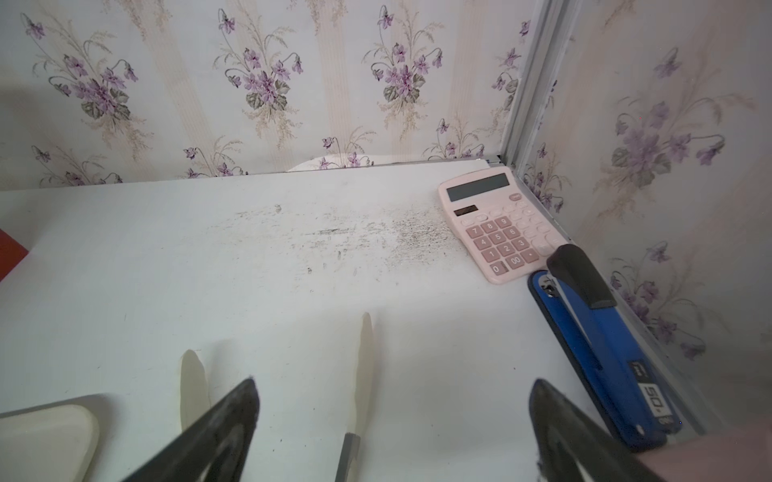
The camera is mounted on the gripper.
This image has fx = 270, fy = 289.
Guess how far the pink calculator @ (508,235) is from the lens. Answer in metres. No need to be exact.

0.34 m

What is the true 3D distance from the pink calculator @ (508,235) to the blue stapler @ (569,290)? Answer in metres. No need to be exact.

0.10 m

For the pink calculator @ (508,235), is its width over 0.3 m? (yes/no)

No

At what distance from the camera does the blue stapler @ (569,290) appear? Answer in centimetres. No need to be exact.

25 cm

